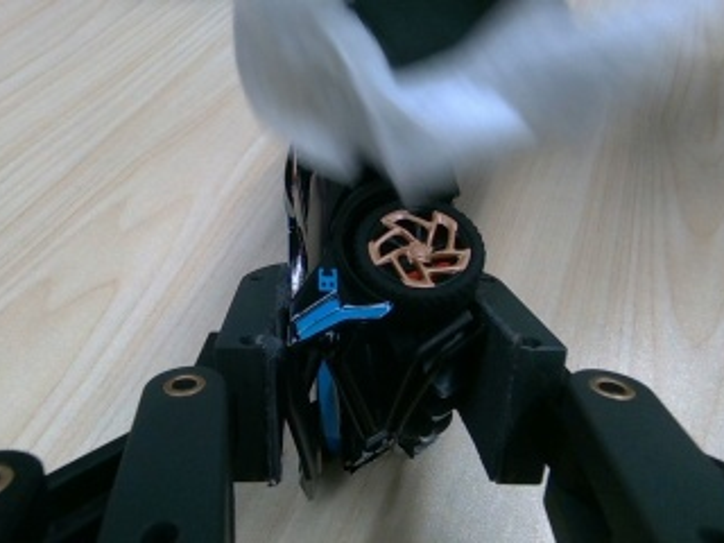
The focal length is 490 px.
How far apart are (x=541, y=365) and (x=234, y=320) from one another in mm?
46

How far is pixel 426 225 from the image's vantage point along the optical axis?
8.3 centimetres

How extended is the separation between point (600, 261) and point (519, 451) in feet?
0.351

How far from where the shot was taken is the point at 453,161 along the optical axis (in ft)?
0.238

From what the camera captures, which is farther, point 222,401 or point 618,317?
point 618,317

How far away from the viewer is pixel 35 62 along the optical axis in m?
0.230

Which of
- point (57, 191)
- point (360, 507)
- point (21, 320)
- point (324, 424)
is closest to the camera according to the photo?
point (324, 424)

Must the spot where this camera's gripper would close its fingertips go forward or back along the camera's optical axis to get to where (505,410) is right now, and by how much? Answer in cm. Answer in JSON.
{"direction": "back", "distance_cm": 4.1}

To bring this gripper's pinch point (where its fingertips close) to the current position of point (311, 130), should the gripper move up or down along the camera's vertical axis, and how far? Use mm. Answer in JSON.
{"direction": "up", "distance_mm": 29}

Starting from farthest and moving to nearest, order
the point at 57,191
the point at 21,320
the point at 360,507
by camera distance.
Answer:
the point at 57,191
the point at 21,320
the point at 360,507

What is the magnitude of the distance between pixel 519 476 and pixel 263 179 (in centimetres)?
13.9

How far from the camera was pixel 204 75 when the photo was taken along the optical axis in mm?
223

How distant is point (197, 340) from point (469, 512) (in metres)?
0.087

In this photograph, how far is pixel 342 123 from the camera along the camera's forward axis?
73 millimetres

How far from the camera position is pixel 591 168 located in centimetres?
18.8

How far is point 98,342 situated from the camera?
0.467ft

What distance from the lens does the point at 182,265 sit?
0.524 ft

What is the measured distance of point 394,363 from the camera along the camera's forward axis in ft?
0.257

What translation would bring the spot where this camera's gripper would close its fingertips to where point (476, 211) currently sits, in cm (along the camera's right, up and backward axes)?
(3.9, 2.8, -6.1)

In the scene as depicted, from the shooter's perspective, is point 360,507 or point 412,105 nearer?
point 412,105

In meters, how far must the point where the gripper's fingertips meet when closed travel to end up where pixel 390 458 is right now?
0.042

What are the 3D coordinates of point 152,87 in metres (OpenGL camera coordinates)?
(-0.096, 0.085, -0.218)

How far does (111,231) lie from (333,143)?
125 millimetres

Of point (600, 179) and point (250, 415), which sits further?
point (600, 179)

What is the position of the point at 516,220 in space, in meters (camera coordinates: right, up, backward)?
(0.053, 0.017, -0.173)

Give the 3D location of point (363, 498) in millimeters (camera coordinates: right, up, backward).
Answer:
(0, -55, -120)

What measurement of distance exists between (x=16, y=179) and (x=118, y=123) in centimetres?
4.6
